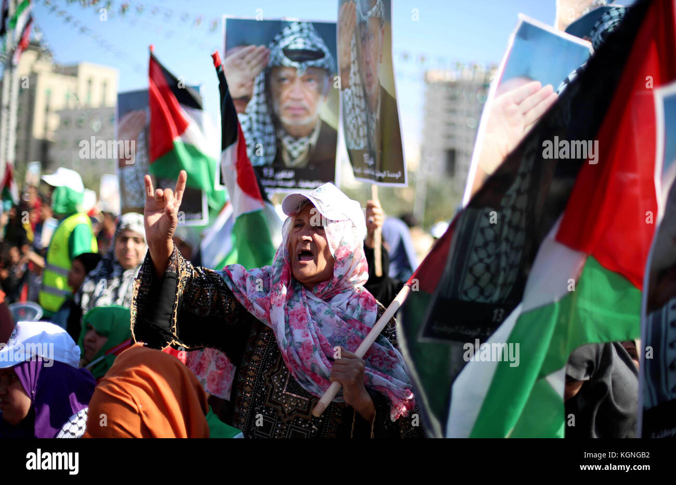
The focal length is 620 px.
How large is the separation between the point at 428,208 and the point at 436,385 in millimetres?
52655

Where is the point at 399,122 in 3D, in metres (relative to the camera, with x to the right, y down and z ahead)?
(0.34, -0.66, 3.42)

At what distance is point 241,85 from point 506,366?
9.81 ft

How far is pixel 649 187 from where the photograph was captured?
1952 mm

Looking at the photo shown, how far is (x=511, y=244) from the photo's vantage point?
2.13 meters

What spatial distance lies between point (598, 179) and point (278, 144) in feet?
8.84

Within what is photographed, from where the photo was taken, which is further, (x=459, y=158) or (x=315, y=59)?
(x=459, y=158)

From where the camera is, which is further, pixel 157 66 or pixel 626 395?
pixel 157 66

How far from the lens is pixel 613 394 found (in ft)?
8.05

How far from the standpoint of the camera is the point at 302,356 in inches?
87.5

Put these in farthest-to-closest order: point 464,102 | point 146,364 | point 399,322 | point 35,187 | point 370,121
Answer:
point 464,102 > point 35,187 > point 370,121 > point 399,322 > point 146,364

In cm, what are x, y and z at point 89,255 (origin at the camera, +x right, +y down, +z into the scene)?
(-185, 10, 462)

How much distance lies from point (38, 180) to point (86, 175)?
2412 cm

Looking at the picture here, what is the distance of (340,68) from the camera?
4031mm

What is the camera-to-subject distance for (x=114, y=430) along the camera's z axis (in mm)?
1834

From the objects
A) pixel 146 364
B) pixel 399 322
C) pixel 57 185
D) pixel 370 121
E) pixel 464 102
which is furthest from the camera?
pixel 464 102

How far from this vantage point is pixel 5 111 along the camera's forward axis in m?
8.54

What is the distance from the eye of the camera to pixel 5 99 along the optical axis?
843 cm

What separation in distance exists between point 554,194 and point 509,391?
0.67m

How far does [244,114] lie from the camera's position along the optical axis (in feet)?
14.4

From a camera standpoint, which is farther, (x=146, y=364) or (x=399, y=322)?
(x=399, y=322)

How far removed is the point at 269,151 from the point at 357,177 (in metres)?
0.75

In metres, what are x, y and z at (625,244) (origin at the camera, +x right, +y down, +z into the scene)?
(0.91, 0.01, 1.98)
